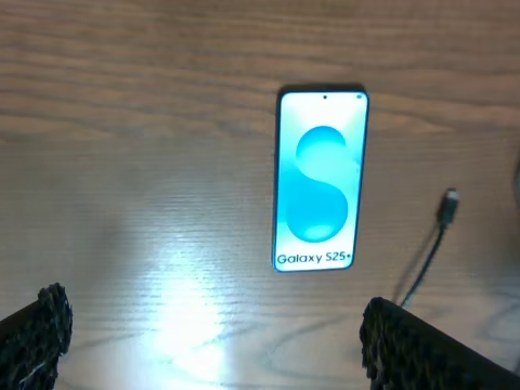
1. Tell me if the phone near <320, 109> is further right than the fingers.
yes
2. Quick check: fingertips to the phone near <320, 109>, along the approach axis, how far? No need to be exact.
About 21 centimeters along the axis.
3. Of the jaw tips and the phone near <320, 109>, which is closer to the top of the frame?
The phone near <320, 109> is nearer the top of the frame than the jaw tips.
